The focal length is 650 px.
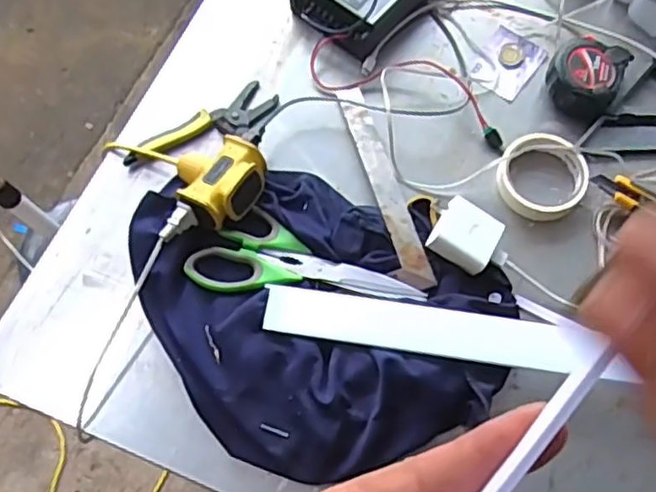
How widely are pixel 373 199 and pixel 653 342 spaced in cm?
51.2

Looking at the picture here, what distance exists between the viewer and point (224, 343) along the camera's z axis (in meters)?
0.618

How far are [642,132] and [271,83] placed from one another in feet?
1.375

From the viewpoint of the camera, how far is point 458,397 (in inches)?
22.78

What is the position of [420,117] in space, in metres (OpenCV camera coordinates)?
(0.101, -0.141, 0.712)

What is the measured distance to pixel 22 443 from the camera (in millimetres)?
1392

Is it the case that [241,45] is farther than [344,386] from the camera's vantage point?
Yes

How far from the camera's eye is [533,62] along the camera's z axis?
745mm

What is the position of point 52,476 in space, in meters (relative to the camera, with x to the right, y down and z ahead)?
(-0.549, 0.462, 1.359)

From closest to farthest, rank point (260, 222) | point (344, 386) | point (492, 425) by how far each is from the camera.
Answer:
point (492, 425) → point (344, 386) → point (260, 222)

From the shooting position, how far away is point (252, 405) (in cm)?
59.9

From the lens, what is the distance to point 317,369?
585mm

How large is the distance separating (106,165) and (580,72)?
0.521 m

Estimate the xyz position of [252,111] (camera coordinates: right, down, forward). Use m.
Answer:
(-0.082, -0.148, 0.728)

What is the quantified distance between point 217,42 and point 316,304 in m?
0.345

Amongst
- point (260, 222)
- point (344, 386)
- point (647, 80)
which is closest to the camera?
point (344, 386)

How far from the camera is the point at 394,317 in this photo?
0.597 metres

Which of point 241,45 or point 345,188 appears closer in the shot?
point 345,188

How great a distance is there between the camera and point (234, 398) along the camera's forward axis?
0.606 metres

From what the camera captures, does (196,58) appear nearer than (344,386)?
No

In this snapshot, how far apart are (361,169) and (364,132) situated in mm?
48

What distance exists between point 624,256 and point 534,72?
0.623 meters

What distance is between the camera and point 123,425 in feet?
2.023
